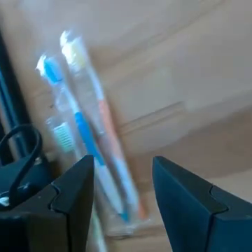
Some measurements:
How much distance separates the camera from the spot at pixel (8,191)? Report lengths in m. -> 0.246
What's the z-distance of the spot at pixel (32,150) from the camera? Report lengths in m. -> 0.247
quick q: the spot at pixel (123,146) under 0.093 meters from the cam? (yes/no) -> no
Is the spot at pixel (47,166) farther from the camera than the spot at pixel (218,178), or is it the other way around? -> spot at pixel (47,166)
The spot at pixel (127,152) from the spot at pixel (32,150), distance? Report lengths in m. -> 0.110
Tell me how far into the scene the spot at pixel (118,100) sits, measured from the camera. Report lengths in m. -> 0.218
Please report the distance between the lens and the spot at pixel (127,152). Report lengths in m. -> 0.219
